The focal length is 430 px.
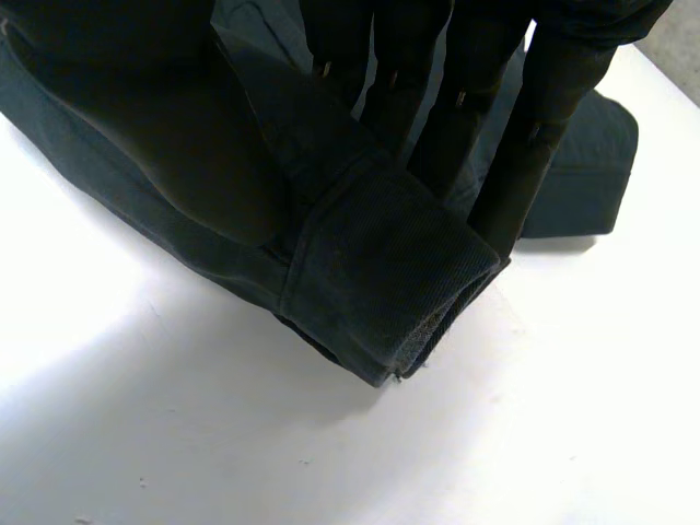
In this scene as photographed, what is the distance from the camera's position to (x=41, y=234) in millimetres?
162

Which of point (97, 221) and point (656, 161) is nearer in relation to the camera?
point (97, 221)

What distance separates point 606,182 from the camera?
0.825ft

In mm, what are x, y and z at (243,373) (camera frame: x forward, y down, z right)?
(166, 44, -40)

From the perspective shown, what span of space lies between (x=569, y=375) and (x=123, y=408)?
0.199 meters

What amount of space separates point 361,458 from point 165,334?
0.293ft

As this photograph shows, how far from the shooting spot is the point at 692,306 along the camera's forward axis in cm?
27.2

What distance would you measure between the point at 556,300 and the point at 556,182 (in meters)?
0.066

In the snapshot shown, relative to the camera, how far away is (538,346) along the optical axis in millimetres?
213

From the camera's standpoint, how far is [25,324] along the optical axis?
15.1 centimetres

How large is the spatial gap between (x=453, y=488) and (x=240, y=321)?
10.9 cm

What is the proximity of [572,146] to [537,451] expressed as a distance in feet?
0.538

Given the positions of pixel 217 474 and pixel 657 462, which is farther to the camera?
pixel 657 462

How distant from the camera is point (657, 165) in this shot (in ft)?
1.324

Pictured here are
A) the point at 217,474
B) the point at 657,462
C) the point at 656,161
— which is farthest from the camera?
the point at 656,161

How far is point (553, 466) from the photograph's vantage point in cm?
18.9

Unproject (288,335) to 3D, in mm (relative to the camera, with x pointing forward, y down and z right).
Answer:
(175, 31, -24)

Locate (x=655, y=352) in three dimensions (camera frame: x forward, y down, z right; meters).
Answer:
(0.240, 0.053, 0.174)

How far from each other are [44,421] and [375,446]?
0.387 feet

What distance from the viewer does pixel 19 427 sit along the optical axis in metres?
0.141

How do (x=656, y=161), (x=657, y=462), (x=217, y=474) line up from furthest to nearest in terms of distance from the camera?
(x=656, y=161)
(x=657, y=462)
(x=217, y=474)

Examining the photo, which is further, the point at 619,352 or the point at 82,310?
the point at 619,352

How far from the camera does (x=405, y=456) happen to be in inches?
6.78
